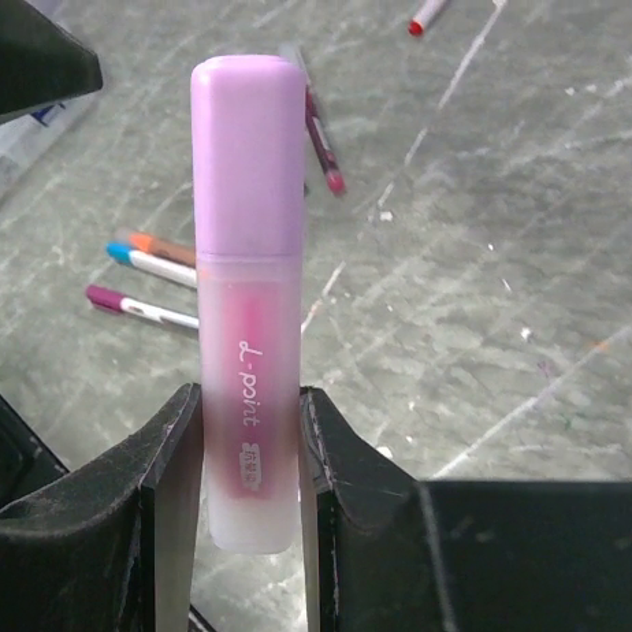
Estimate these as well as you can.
Judging by the image, how wide do you think the pink highlighter is? Use cm. Return JSON.
Answer: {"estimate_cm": 2.2}
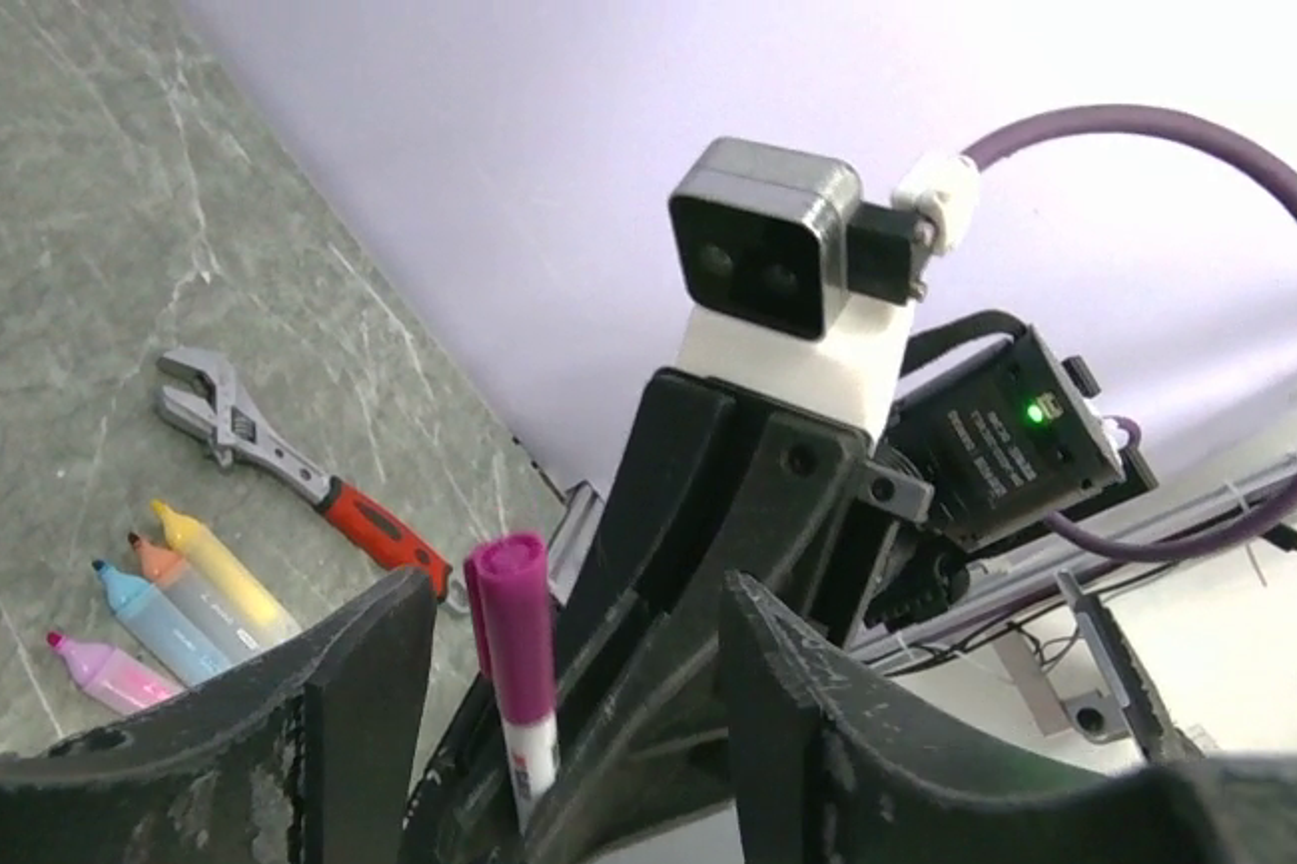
Judging by the image, how wide do you think the magenta pen cap at pixel (509, 559) is? Use cm. Return JSON.
Answer: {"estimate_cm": 1.1}
